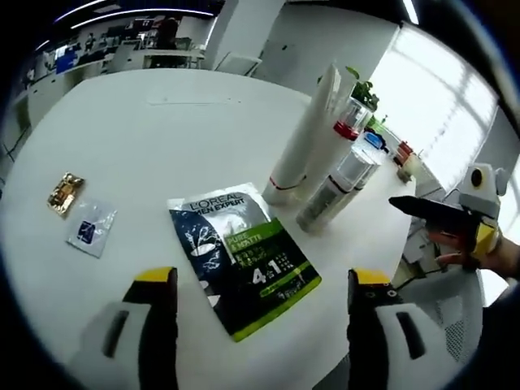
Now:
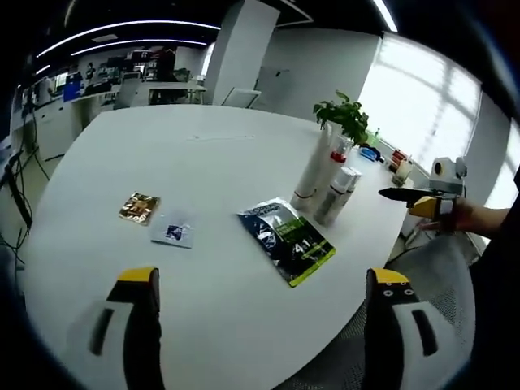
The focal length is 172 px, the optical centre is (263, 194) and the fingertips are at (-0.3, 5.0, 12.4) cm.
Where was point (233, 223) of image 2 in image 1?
[164, 225]
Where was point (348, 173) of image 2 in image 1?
[362, 159]
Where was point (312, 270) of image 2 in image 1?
[276, 313]
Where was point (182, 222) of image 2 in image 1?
[97, 217]
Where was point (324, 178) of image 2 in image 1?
[320, 160]
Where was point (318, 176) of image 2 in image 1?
[311, 157]
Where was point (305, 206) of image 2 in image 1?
[285, 201]
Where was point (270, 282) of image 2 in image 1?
[203, 331]
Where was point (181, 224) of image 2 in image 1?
[95, 220]
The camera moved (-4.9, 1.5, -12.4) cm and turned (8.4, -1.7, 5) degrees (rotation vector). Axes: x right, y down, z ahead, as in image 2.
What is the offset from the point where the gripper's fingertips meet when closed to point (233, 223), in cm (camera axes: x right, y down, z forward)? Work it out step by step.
In image 1: (164, 225)
Lens distortion: too large to triangulate
Estimated depth ≈ 27.6 cm
Right of the camera ≈ -4.9 cm
Down from the camera ≈ 4.9 cm
Offset = (right, down, depth) − fingertips = (-4.9, 4.9, 27.6) − (-0.3, 5.0, 12.4) = (-4.6, -0.1, 15.2) cm
Would the fingertips close on that exact spot? no
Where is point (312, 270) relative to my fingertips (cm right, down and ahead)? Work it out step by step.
In image 1: (276, 313)
Lens distortion: too large to triangulate
Estimated depth ≈ 24.0 cm
Right of the camera ≈ 7.6 cm
Down from the camera ≈ 11.8 cm
Offset = (right, down, depth) − fingertips = (7.6, 11.8, 24.0) − (-0.3, 5.0, 12.4) = (7.9, 6.8, 11.6) cm
Would the fingertips close on that exact spot? no
